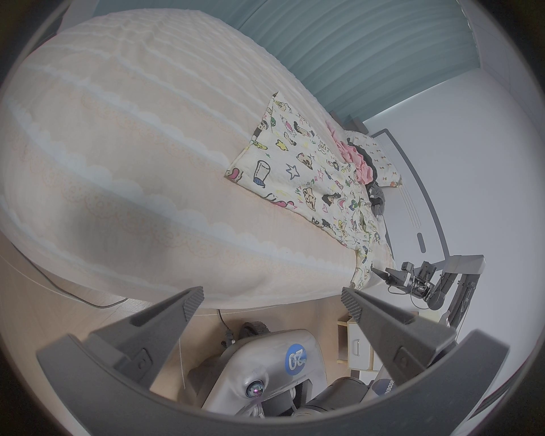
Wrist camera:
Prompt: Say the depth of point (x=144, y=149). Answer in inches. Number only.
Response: 3.9

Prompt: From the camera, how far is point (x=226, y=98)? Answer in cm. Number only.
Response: 20.3

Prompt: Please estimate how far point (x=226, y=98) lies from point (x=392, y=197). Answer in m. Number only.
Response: 1.389

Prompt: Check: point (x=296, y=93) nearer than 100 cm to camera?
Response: yes

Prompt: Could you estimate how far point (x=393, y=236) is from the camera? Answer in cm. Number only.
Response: 94.2

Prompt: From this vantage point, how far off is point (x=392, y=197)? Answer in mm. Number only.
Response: 1041

